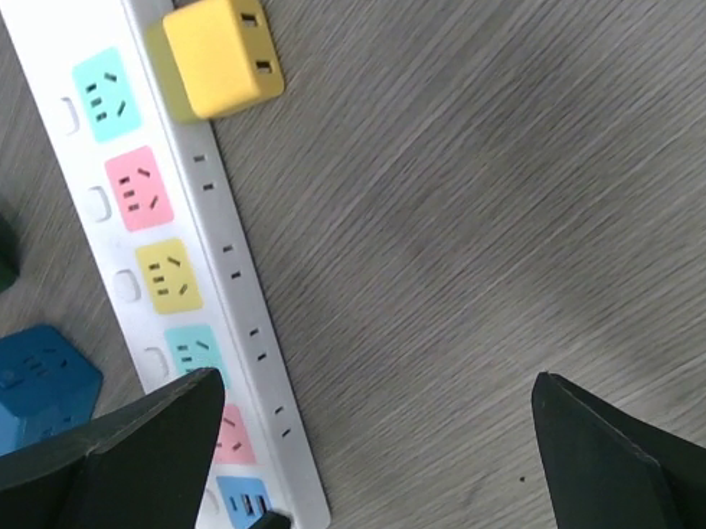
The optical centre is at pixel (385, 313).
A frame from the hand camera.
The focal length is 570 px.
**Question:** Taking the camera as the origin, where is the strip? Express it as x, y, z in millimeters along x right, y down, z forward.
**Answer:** (-113, -52, 258)

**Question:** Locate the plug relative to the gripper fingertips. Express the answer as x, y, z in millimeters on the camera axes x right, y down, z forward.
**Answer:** (-61, -120, 70)

